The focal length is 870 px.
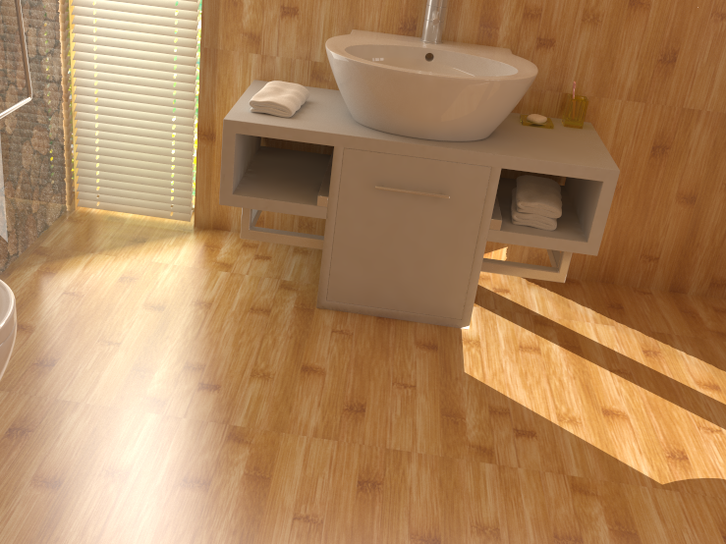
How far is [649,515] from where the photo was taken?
80.2 inches

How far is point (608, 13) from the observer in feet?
9.16

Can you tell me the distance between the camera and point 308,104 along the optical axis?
275cm

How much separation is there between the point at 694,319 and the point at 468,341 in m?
0.86

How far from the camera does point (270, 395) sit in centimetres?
228

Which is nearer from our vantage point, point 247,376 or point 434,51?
point 247,376

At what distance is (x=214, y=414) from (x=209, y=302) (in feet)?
1.94

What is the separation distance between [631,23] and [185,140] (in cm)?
152

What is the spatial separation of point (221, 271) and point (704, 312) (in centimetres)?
166

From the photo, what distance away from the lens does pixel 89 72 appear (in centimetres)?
299

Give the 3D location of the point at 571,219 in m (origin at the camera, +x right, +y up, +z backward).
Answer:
(0.65, 0.16, -2.75)

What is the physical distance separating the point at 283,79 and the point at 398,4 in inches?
17.8

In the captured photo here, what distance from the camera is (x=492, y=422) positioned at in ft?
7.53

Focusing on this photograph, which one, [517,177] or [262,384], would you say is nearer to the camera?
[262,384]

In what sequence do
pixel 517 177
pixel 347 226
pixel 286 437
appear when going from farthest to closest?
pixel 517 177, pixel 347 226, pixel 286 437

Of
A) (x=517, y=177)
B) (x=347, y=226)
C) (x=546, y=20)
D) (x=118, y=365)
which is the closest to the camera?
(x=118, y=365)

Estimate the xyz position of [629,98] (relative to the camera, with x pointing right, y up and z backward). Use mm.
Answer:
(867, 565, -2899)

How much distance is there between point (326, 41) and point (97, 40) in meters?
0.85

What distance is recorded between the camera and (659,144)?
9.70ft

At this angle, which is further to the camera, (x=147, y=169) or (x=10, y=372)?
(x=147, y=169)

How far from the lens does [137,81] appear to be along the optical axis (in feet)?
9.78

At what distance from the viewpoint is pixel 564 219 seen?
2741mm

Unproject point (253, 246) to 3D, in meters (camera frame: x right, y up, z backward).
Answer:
(-0.39, 0.09, -3.10)
